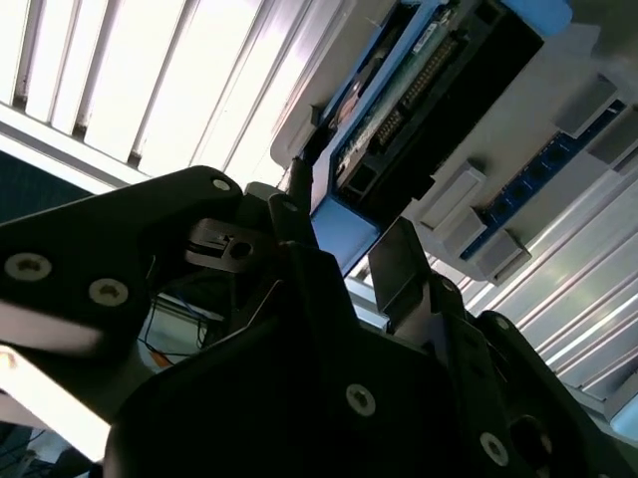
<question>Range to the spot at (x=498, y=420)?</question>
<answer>3.0 in</answer>
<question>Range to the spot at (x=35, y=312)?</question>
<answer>2.4 in</answer>
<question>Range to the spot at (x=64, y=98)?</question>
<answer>10.4 in</answer>
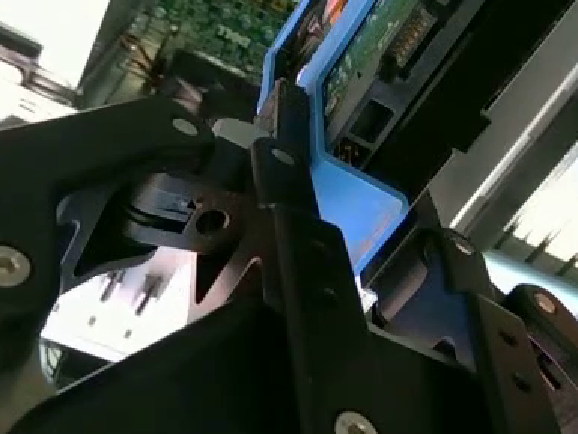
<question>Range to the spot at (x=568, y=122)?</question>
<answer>12.6 in</answer>
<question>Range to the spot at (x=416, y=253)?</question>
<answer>5.1 in</answer>
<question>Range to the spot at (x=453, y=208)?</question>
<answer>14.5 in</answer>
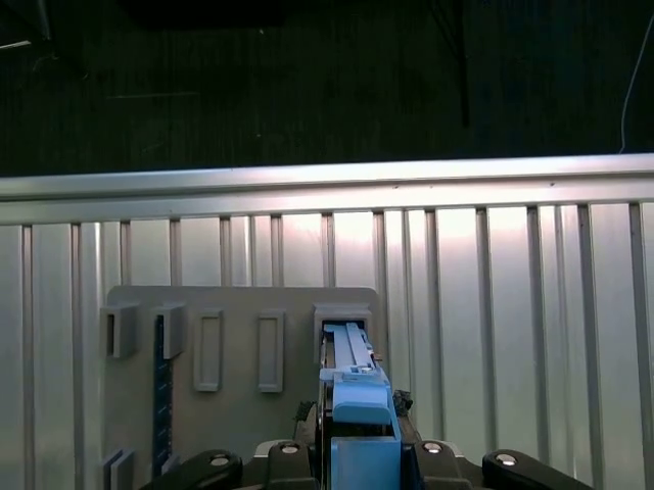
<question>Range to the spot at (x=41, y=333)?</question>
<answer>12.3 in</answer>
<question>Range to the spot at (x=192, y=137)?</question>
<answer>44.3 in</answer>
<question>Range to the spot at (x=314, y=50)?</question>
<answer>44.6 in</answer>
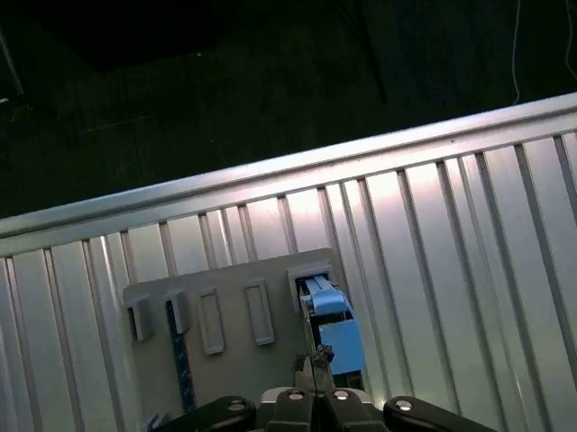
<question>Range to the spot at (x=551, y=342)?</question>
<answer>13.4 in</answer>
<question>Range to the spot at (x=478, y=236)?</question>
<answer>13.6 in</answer>
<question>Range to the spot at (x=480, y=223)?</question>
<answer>13.6 in</answer>
